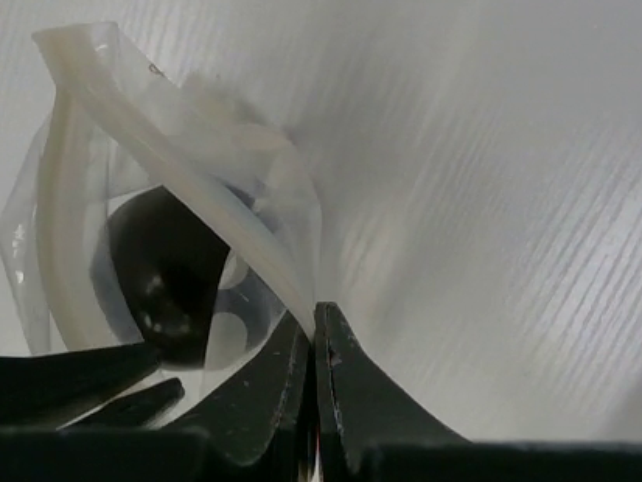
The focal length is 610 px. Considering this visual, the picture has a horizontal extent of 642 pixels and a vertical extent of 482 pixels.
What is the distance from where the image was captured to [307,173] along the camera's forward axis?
0.225 meters

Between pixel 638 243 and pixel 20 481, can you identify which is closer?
pixel 20 481

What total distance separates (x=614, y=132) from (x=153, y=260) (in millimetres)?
155

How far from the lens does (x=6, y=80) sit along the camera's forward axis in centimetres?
24.4

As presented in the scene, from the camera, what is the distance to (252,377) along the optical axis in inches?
3.81

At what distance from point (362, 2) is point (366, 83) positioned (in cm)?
2.7

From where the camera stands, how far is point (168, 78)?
22.8 centimetres

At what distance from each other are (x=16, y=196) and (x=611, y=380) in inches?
9.42

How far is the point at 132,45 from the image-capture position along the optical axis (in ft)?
0.748

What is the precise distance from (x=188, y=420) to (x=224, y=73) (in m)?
0.168

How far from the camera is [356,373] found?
99 millimetres

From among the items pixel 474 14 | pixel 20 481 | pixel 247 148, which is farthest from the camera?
pixel 247 148

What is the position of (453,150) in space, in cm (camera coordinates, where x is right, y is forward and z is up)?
(4.6, 21.2, 3.2)

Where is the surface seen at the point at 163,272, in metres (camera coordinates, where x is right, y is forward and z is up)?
(-0.048, 0.187, -0.010)

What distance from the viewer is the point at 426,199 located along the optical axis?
218 mm

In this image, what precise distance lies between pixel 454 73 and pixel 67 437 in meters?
0.194

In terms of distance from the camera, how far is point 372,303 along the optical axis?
0.231m

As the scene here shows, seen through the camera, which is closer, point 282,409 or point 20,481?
point 20,481

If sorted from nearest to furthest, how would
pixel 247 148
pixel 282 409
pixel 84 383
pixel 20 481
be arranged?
pixel 20 481 < pixel 282 409 < pixel 84 383 < pixel 247 148

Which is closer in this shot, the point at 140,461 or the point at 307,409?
the point at 140,461

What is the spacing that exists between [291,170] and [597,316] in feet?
0.397

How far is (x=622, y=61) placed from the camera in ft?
0.635

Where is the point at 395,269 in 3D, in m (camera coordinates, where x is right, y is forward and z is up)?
(0.028, 0.226, -0.011)
